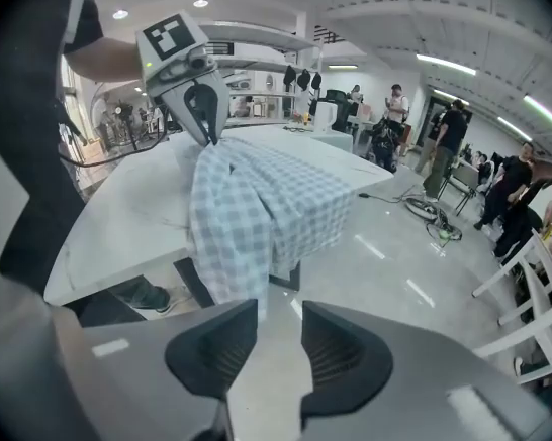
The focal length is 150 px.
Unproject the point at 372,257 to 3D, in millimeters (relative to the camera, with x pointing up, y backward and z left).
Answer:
(-286, -1030, -743)

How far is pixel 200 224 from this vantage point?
15.0 centimetres

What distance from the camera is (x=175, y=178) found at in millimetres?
265

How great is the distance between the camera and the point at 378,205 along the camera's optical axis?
1570 millimetres

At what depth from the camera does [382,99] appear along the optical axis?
3.337 meters

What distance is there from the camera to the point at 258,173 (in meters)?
0.269

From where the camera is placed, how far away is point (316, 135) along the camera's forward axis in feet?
3.445

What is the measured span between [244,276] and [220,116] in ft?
0.747

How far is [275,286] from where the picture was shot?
0.872 m

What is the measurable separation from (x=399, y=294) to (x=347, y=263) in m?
0.436

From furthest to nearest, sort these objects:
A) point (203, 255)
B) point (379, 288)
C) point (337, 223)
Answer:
point (379, 288)
point (337, 223)
point (203, 255)

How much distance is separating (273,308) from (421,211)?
197.1 centimetres

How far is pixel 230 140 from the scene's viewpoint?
454mm

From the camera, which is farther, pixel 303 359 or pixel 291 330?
pixel 291 330

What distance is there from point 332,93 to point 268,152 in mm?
2200

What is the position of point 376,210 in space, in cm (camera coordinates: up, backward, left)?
(11.9, -149.1, -110.8)

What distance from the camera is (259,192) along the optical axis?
0.701 feet

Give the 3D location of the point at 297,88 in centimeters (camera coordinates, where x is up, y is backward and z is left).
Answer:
(224.6, -210.5, -34.4)

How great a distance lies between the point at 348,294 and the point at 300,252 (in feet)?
2.708

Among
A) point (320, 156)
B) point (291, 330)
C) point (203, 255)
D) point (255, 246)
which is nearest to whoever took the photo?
point (203, 255)

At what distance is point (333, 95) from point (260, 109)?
12.360ft

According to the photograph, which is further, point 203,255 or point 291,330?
point 291,330

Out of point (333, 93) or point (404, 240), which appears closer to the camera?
point (404, 240)
